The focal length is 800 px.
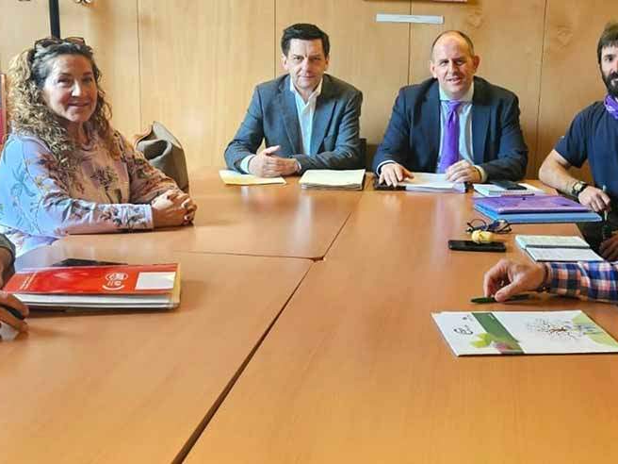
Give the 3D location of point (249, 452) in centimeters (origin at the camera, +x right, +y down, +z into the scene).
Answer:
(-7, 26, 96)

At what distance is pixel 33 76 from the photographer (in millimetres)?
2285

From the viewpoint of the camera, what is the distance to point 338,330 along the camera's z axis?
139cm

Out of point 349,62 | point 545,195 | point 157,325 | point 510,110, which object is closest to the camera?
point 157,325

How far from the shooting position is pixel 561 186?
305 cm

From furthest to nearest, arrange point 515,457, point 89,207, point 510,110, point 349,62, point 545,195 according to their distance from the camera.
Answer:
point 349,62 > point 510,110 > point 545,195 > point 89,207 > point 515,457

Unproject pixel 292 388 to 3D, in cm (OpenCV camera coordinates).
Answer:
(-2, 22, 114)

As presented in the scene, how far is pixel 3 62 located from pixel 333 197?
2.47 metres

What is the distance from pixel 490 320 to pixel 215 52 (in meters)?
3.21

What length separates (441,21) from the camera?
13.4ft

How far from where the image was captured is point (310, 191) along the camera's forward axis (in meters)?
2.94

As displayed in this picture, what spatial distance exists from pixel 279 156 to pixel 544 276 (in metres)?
2.32

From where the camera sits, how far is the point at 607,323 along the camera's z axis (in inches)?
57.1

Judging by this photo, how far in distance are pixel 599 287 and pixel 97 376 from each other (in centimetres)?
99

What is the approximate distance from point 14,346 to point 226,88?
321 cm

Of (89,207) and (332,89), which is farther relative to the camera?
(332,89)

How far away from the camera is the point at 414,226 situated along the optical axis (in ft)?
7.54

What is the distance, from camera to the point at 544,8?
13.2ft

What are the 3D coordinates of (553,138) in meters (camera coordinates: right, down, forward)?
(1.30, -0.50, 4.19)

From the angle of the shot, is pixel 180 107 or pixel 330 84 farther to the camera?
pixel 180 107

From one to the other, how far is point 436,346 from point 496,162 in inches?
83.2

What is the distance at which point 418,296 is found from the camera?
1.60 meters
